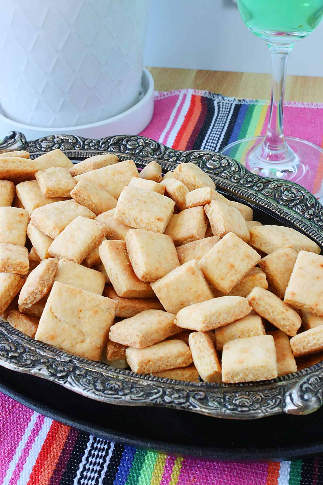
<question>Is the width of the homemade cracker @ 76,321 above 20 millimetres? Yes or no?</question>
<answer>yes</answer>
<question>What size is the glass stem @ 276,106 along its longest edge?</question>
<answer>78 millimetres</answer>
